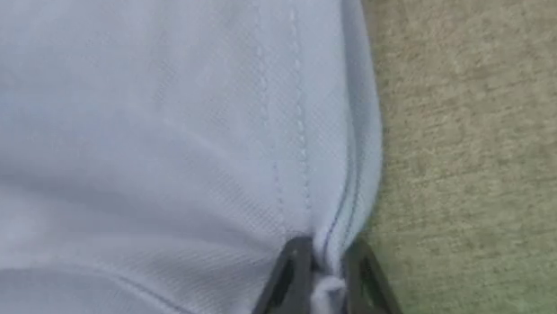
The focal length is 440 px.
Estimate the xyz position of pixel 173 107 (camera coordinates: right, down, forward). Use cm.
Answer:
(-2.3, -1.1, 10.5)

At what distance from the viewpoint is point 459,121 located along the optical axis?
93 millimetres

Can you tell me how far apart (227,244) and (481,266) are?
5.5cm

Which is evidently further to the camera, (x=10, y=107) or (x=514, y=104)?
(x=10, y=107)

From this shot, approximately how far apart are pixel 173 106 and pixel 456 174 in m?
0.065

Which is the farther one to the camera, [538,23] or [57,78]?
[57,78]

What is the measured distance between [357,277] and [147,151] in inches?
2.20

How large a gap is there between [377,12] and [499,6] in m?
0.026

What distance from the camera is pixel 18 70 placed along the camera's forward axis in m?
0.114

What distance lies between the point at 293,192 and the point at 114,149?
4.4 centimetres

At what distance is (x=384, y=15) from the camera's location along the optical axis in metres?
0.100

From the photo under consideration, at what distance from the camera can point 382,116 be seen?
0.319 feet

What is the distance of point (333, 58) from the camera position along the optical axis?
93mm

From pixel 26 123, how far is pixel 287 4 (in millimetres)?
69

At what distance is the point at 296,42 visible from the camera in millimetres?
96

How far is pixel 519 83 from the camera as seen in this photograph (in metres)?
0.090

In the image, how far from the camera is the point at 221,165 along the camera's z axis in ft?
0.330

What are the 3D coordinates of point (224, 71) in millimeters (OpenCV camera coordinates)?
(-12, -19, 102)

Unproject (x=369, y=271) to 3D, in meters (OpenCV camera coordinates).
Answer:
(0.018, 0.022, 0.083)

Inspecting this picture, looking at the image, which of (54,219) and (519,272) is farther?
(54,219)

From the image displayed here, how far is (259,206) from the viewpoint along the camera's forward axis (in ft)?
0.319
